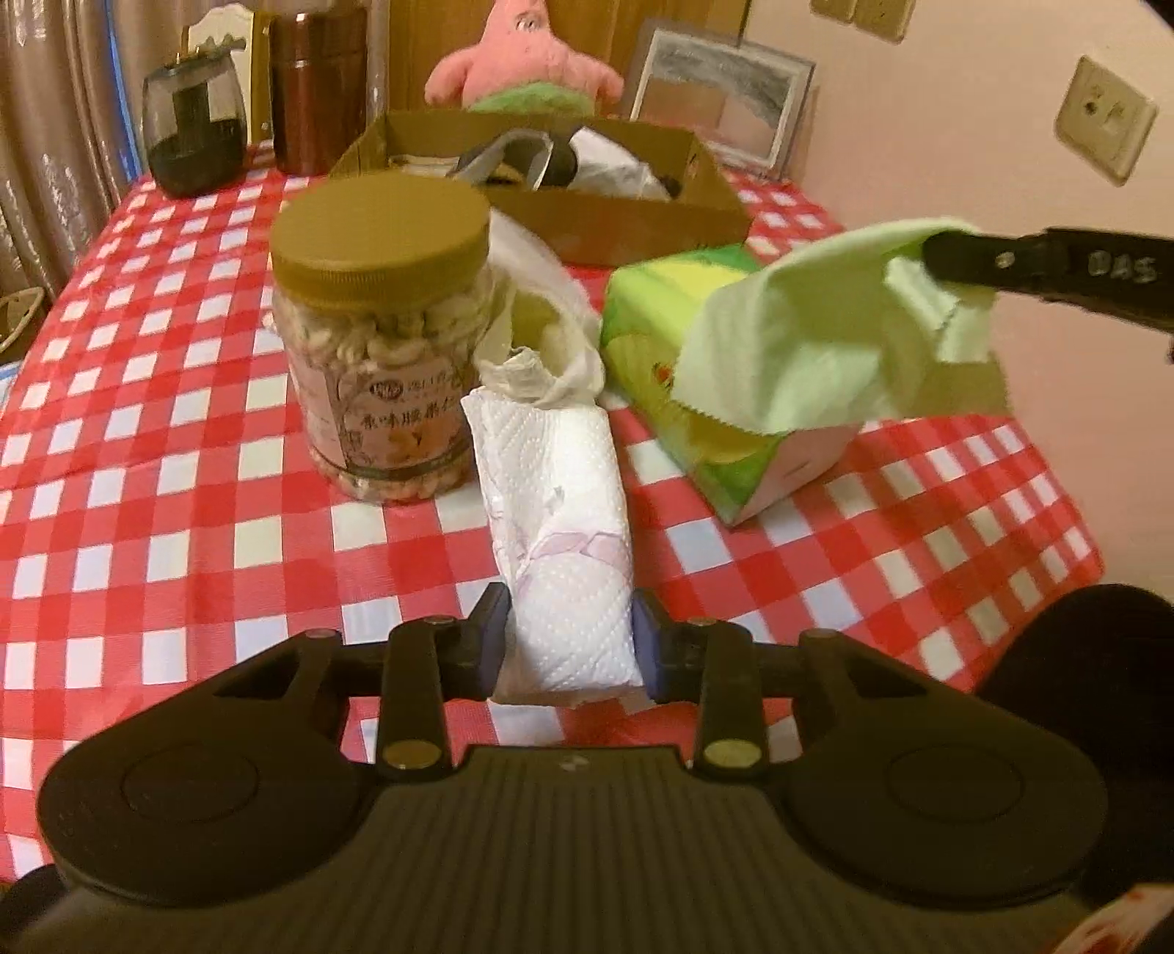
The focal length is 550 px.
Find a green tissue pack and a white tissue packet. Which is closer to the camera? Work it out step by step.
Green tissue pack: pixel (739, 472), depth ~ 24.4 cm
White tissue packet: pixel (548, 468), depth ~ 18.1 cm
Comparison: 18.1 < 24.4
Closer to the camera: white tissue packet
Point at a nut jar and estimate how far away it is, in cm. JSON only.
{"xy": [385, 293], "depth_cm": 17.9}
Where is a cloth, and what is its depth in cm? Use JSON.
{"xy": [845, 332], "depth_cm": 18.2}
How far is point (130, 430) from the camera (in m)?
0.26
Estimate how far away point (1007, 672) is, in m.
0.21
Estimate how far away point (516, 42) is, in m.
0.47
